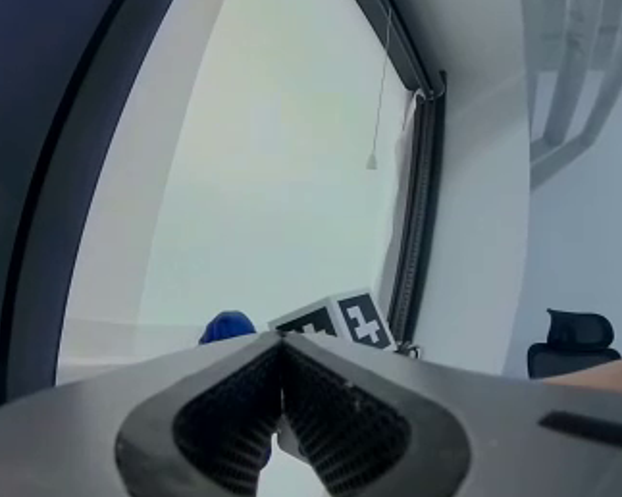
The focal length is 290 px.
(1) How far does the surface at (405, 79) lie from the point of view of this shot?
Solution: 75.6cm.
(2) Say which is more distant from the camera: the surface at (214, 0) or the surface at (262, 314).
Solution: The surface at (262, 314).
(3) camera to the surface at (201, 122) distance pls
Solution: 28.9cm.
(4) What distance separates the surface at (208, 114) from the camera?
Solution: 29.4cm.
